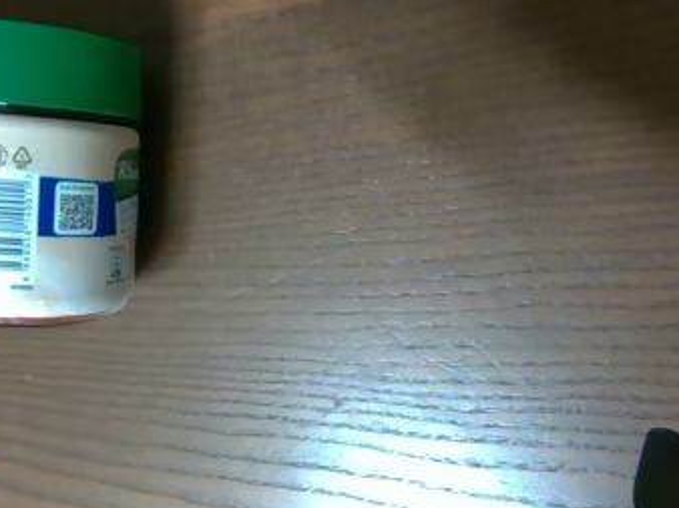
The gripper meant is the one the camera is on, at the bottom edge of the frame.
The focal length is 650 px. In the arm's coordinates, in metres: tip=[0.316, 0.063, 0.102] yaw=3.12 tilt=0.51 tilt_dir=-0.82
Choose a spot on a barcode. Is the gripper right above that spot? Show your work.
Barcode: at (9, 193)
Where the gripper would land: (428, 351)
Offset right in the picture ~ -0.103 m
Offset up in the picture ~ 0.047 m
Picture right, in the arm's axes = (cos(yaw), sin(yaw)) = (cos(3.12), sin(3.12)) = (-1.000, 0.022)
Picture up, in the arm's axes = (-sin(yaw), cos(yaw)) = (-0.022, -1.000)
Move = offset right * picture right + offset up * picture up = -0.103 * (-1.000, 0.022) + 0.047 * (-0.022, -1.000) = (0.102, -0.049) m
Goal = tip + move = (0.316, 0.063) + (0.102, -0.049) = (0.418, 0.014) m
Distance to move = sqrt(0.102**2 + (-0.049)**2) = 0.113 m
Lined up (within 0.02 m)? 0.113 >= 0.02, so no
